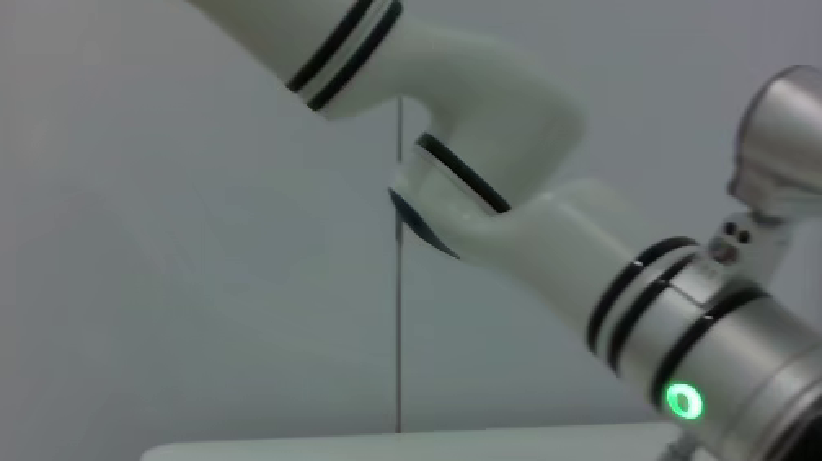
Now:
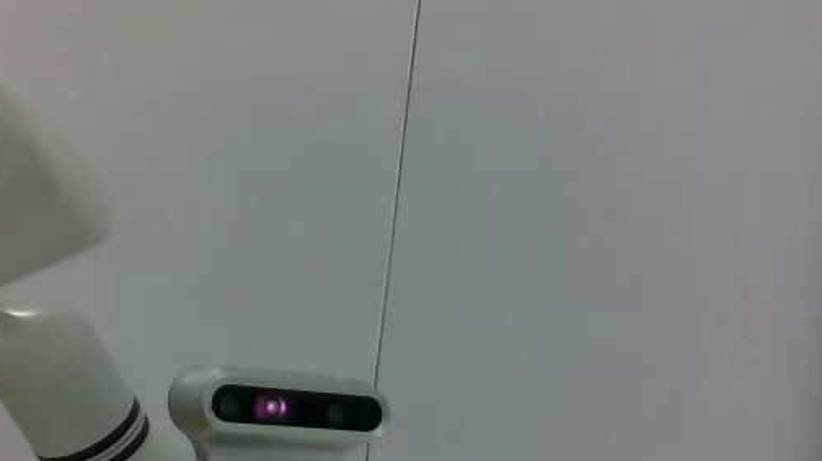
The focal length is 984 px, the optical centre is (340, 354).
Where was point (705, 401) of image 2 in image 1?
[730, 76]
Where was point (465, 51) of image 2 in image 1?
out of view
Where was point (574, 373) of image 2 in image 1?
[598, 66]
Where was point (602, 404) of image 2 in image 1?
[627, 94]
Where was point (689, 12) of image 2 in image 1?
out of view
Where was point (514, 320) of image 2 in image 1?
[533, 17]
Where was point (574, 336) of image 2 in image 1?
[595, 26]
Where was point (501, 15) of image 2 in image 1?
out of view
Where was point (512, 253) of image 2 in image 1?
out of view
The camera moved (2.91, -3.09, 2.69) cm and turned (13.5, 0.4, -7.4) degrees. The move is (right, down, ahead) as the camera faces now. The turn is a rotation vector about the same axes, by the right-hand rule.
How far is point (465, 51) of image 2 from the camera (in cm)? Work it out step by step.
Match in image 1: out of view, so can't triangulate
Depth ≈ 88.6 cm
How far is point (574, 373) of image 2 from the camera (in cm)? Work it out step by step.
Match in image 1: (598, 66)
Lens distortion: small
Corrected for the turn = (598, 66) rotated by (-13.5, -0.4, 7.4) degrees = (601, 339)
Disparity in y = 339 - 373 = -34 px
Pixels from centre = 339 - 354 = -15 px
Depth = (focal length · move down - pixels from centre · move ahead) / disparity = (984 · (-3.09) - (-15) · 2.69) / (-34) = (-3040.56 - (-40.35)) / (-34) = -3000.21 / (-34) = 88.2 cm
